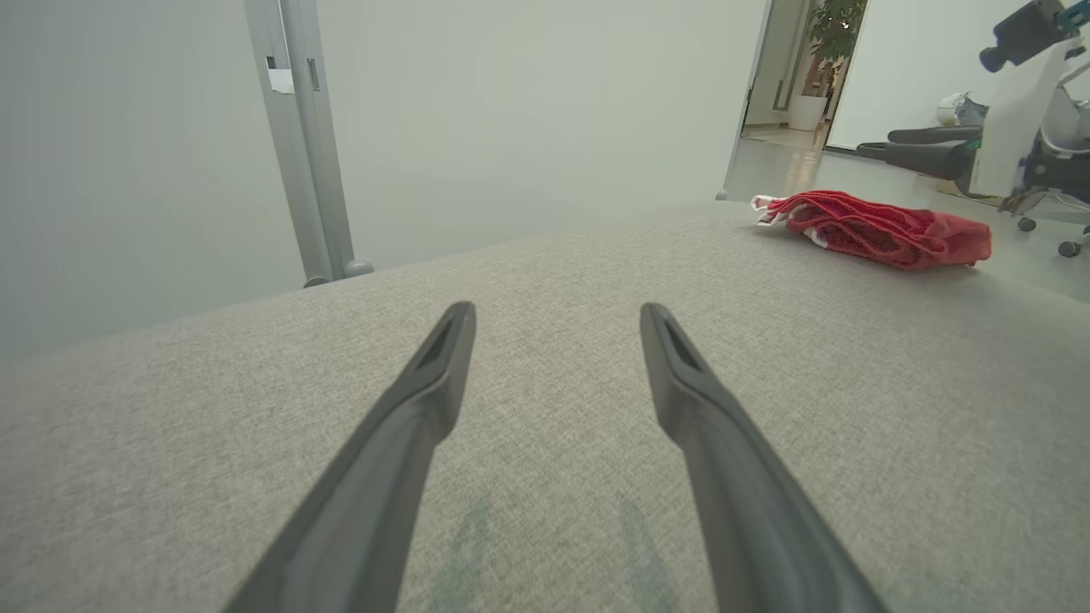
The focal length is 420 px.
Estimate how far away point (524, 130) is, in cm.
68.9
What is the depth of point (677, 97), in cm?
88.9
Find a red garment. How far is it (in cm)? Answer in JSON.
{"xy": [914, 239], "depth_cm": 30.6}
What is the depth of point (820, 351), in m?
0.22
